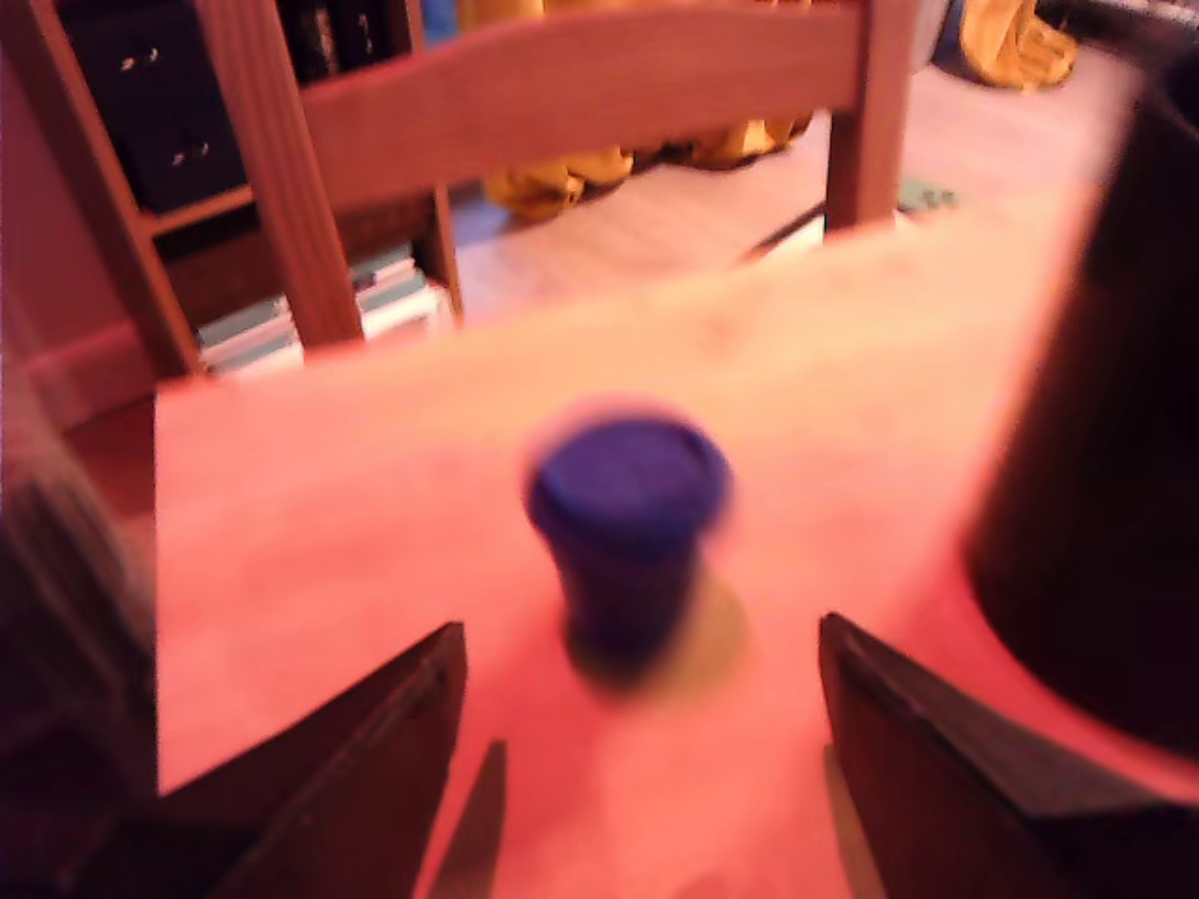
- nearer item, the wooden chair vs the cup: The cup.
- width (the dark blue coffee capsule): 0.030 metres.
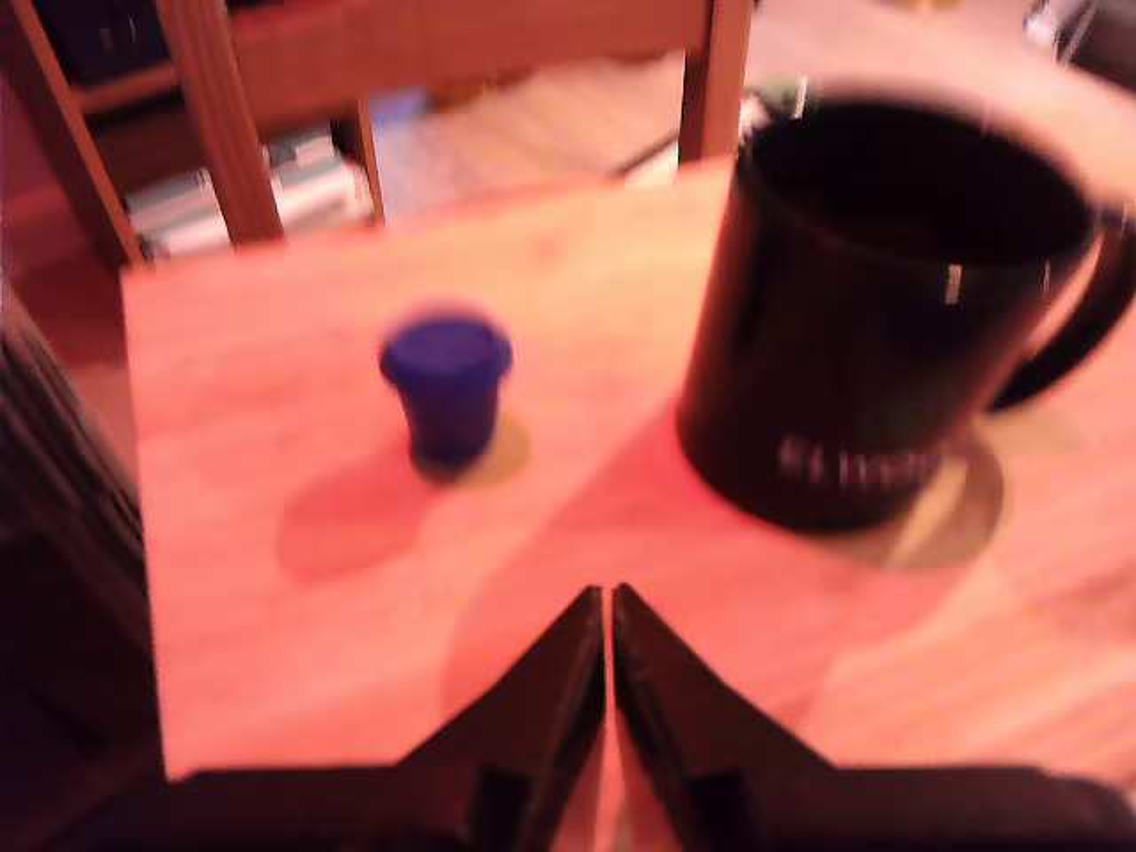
- width (the dark blue capsule): 0.031 metres.
